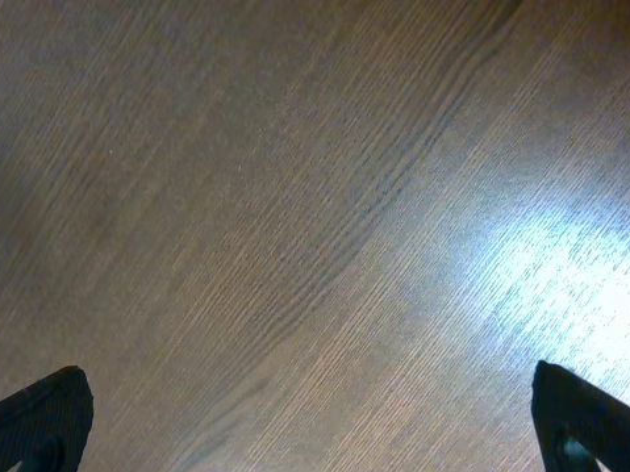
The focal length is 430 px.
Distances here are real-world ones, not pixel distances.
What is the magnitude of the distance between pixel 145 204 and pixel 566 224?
282 millimetres

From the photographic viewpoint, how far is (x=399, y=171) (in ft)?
0.933

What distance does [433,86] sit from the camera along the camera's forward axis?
0.280 meters

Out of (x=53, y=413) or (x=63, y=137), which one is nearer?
(x=53, y=413)

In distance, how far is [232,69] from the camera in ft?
0.888

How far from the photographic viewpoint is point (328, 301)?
290mm

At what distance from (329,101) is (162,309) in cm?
17.7

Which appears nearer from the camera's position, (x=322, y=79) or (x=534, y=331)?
(x=322, y=79)

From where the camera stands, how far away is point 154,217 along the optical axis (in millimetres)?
277

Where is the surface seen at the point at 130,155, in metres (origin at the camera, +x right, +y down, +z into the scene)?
(-0.120, -0.052, 0.272)

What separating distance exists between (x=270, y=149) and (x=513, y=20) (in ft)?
0.583

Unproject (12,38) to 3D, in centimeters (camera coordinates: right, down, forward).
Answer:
(-19.3, -12.6, 26.0)

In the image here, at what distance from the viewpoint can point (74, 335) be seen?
28.2cm

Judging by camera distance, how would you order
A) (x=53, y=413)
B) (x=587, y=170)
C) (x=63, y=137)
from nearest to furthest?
(x=53, y=413) → (x=63, y=137) → (x=587, y=170)

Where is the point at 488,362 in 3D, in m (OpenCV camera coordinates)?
(0.120, 0.088, 0.302)

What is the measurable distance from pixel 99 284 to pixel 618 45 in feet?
1.237

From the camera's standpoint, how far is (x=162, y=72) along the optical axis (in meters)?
0.268

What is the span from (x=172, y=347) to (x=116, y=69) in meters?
0.187

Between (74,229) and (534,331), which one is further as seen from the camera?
(534,331)

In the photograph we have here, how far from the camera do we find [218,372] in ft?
0.953

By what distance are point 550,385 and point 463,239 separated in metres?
0.209

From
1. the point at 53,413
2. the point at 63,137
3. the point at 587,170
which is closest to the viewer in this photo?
the point at 53,413

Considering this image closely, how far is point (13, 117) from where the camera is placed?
265mm
